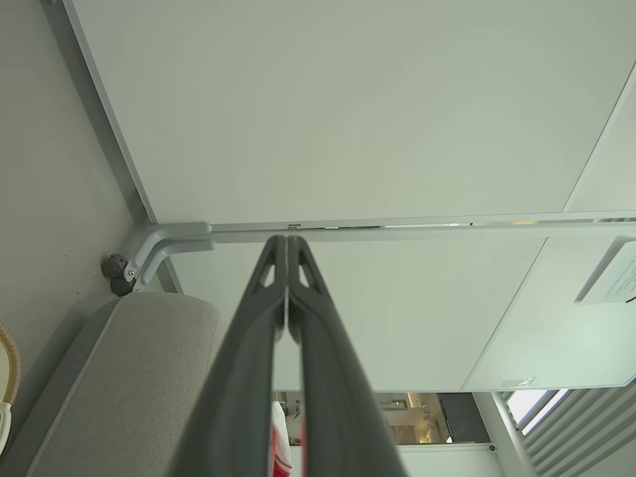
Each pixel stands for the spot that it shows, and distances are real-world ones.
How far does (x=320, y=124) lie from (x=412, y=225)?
407 millimetres

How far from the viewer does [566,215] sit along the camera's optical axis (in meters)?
0.971

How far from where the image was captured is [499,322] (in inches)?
50.99

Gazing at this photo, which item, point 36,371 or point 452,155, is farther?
point 452,155

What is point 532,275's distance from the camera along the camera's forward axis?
1.139m

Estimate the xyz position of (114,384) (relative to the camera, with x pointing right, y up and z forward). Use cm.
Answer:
(-34.1, -24.9, 51.1)

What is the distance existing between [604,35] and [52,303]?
4.012 feet

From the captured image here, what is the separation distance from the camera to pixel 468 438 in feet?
14.126

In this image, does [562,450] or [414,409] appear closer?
[562,450]

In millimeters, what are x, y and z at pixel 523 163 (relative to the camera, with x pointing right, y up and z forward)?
(500, 185, 847)

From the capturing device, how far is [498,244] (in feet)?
3.386

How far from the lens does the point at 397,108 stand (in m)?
0.739

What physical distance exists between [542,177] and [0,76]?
119.5 centimetres

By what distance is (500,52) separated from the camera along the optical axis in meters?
0.672

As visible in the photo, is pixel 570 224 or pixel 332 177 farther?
pixel 570 224

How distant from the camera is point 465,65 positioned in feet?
2.249

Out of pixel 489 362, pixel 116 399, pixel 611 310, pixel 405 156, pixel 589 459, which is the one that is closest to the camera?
pixel 116 399

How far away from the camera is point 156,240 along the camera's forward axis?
0.900 m

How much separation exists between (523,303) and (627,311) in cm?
43.7

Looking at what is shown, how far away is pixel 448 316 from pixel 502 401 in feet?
12.655

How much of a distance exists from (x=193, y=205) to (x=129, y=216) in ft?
0.656

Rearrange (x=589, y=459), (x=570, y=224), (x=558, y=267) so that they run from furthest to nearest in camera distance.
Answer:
(x=589, y=459)
(x=558, y=267)
(x=570, y=224)

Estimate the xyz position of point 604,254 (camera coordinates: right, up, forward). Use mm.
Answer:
(894, -50, 1099)
